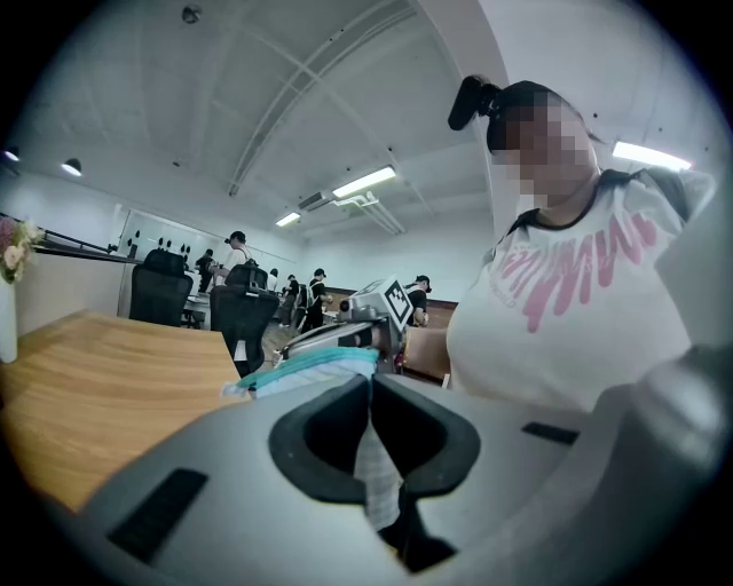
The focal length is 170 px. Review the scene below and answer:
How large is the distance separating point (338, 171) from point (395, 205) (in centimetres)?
129.1

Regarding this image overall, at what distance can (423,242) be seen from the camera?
314.5 cm

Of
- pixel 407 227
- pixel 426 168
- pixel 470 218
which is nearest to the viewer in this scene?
pixel 426 168

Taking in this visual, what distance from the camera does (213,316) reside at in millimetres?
917

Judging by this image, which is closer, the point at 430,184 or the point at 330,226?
the point at 430,184

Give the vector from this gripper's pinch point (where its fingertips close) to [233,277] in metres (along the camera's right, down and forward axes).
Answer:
(-0.953, -0.139, 0.929)

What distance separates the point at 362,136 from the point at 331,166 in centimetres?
90.4

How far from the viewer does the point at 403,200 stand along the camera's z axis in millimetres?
3062

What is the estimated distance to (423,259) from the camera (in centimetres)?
309.3

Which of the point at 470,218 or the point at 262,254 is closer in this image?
the point at 470,218

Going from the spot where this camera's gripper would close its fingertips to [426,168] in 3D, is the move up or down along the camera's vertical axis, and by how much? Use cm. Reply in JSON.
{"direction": "up", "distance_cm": 192.4}

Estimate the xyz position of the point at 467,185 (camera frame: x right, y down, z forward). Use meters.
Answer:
(1.625, -1.674, 2.299)

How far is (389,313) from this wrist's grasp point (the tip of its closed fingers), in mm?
115

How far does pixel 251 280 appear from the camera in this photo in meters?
1.101

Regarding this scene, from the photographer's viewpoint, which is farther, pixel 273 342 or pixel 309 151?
pixel 273 342

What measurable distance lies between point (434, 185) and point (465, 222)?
33.32 inches

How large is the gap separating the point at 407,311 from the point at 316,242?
5455 millimetres

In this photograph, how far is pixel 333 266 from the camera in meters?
4.516

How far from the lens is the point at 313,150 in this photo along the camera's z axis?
2.397 metres

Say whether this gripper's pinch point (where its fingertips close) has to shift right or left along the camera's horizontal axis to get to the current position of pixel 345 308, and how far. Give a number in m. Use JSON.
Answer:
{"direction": "left", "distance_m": 0.040}

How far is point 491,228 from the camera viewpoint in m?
2.428

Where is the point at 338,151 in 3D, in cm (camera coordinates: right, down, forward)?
(-46.7, -226.9, 236.5)

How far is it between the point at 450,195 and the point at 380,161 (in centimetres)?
131.5

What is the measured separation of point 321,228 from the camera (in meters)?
4.829

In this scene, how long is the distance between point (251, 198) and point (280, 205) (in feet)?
2.975

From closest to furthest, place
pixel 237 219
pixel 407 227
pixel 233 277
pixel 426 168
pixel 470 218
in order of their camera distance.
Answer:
pixel 233 277 < pixel 426 168 < pixel 470 218 < pixel 407 227 < pixel 237 219

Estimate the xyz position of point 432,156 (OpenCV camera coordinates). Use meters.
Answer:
(0.940, -1.923, 2.026)
